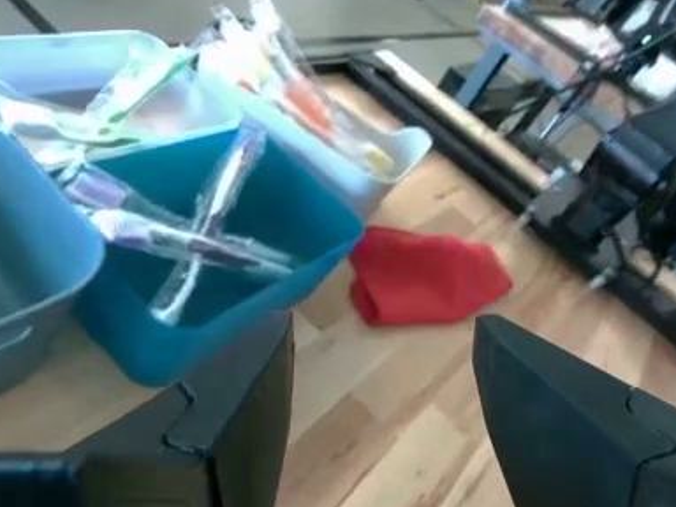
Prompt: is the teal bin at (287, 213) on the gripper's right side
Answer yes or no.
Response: no

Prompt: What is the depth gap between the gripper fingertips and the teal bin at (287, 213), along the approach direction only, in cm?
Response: 32.5 cm

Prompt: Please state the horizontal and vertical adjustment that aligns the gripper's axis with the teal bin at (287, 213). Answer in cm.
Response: left 4.3 cm / down 7.3 cm

